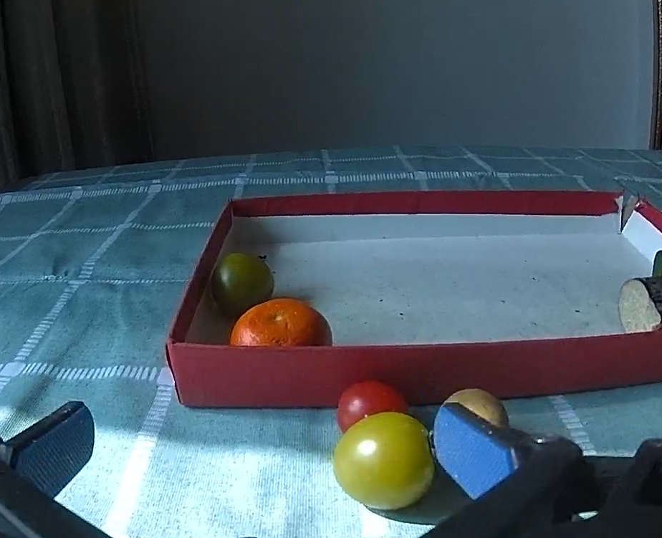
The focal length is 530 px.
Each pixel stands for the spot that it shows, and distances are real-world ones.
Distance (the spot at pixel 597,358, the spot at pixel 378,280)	147 mm.
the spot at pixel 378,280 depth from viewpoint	326 mm.
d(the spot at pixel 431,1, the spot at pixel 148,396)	1118 mm.
